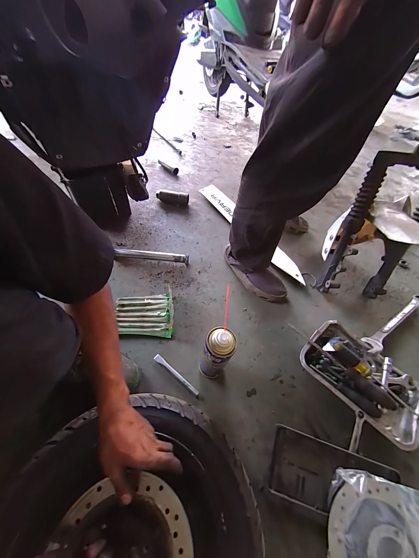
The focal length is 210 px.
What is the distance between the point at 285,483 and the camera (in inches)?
17.09

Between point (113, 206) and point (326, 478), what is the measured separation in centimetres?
101.1

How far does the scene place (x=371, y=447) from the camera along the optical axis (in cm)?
50.5

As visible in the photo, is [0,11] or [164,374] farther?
[164,374]

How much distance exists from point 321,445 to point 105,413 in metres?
0.470

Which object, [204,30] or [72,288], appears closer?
[72,288]

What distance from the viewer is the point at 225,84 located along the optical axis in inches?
65.27

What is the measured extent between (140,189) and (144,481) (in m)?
0.833

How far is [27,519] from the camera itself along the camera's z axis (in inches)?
12.62

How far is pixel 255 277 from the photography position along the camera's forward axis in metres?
0.712

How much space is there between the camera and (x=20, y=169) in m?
0.184

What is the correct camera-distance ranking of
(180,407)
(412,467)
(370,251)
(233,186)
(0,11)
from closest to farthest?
(0,11)
(180,407)
(412,467)
(370,251)
(233,186)

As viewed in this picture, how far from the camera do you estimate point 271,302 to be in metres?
0.709

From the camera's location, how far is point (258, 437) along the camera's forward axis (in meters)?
0.486

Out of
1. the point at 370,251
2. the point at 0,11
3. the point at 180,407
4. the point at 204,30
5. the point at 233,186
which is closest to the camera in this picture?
the point at 0,11

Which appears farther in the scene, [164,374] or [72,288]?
[164,374]

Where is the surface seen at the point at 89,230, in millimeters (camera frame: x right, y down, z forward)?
(-167, -67, 289)

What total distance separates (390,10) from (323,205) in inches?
37.26

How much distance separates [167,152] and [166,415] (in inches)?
52.86

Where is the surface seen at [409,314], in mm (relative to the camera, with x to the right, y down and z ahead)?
(689, 124, 714)

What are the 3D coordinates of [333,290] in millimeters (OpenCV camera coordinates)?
(464, 42, 771)

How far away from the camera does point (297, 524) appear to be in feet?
1.326

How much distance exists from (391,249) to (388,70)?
1.937 ft
